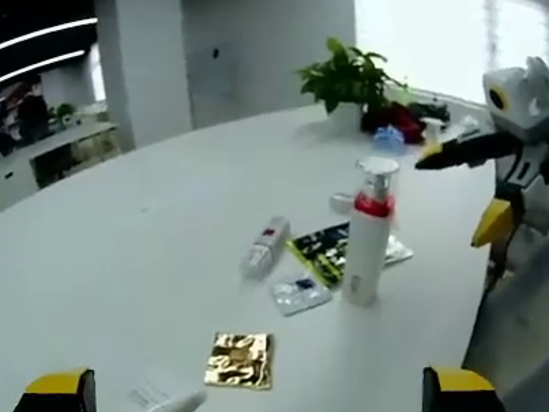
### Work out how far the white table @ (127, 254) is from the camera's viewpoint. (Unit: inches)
16.6 inches

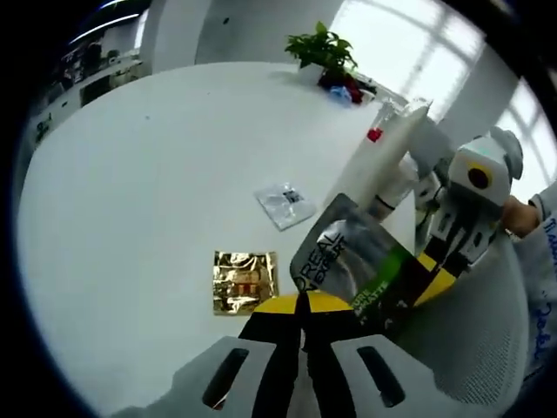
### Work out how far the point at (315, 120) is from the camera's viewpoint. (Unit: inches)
17.5 inches

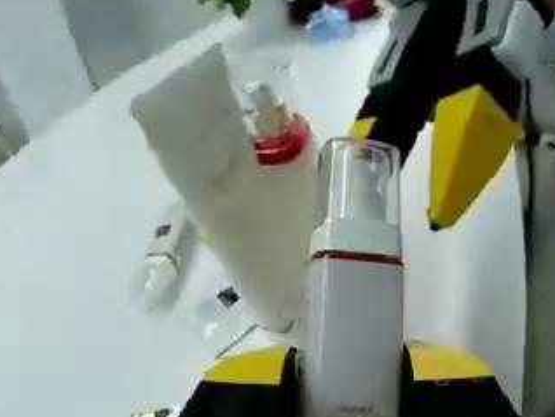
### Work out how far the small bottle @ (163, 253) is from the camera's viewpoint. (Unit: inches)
12.2 inches

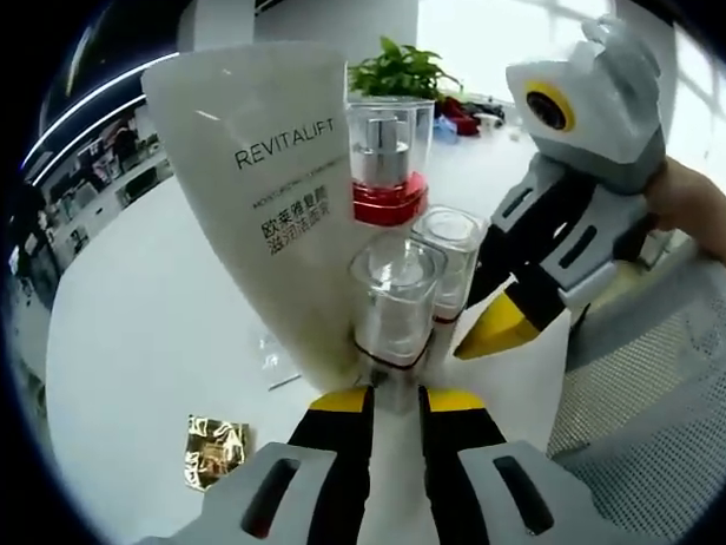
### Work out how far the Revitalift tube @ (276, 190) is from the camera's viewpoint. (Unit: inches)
2.1 inches

